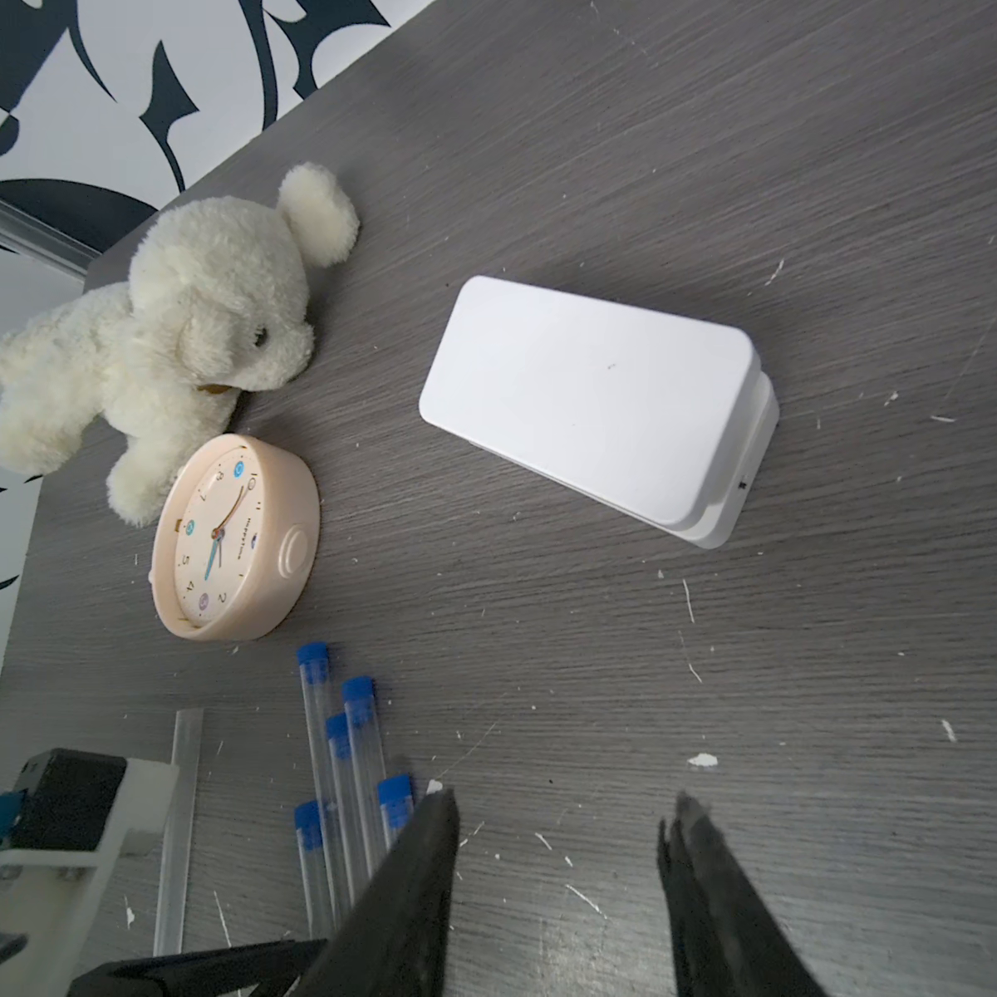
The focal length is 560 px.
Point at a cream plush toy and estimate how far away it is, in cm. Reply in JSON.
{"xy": [148, 355], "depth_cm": 31.3}
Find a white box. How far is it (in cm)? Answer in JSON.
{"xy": [624, 400], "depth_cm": 20.0}
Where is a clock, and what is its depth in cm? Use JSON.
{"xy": [236, 531], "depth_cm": 34.8}
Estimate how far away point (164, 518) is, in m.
0.378
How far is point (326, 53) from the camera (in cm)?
50.5
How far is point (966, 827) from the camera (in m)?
0.171
